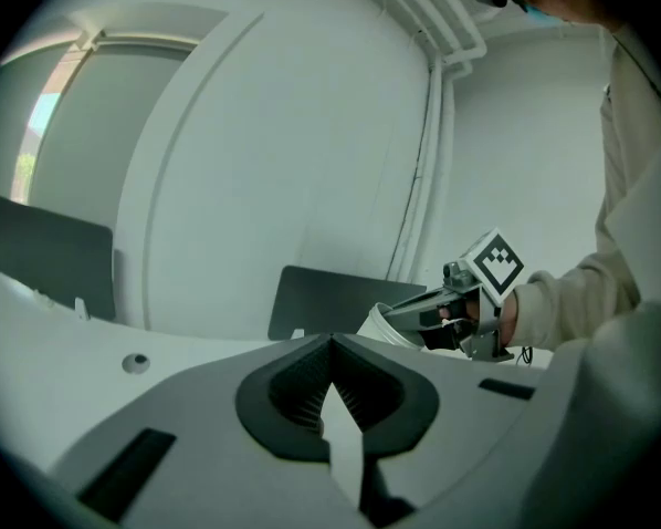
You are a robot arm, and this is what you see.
Query: Tell me which of the cup at (380, 322) and point (224, 249) sits nearer to the lens. Reply in plain English.
Result: In this photo, of the cup at (380, 322) and point (224, 249), the one closer to the camera is the cup at (380, 322).
Query: Please tell me whether point (259, 156) or point (302, 333) is farther from the camera. Reply in plain English.
Result: Seen from the camera, of point (259, 156) and point (302, 333) the further one is point (302, 333).
Query: Identify the one closer to the camera: point (385, 236) or point (321, 144). Reply in plain English.
Result: Looking at point (385, 236) and point (321, 144), what sits nearer the lens is point (321, 144).
Query: Point (383, 251) or point (383, 318), farther from camera? Reply in plain English.
Result: As for point (383, 251) and point (383, 318), the farther away is point (383, 251).
Query: How long would a straight line from the cup at (380, 322) to point (383, 318) be? Reply in plain English.
Result: The segment joining the cup at (380, 322) and point (383, 318) has a length of 8 mm.
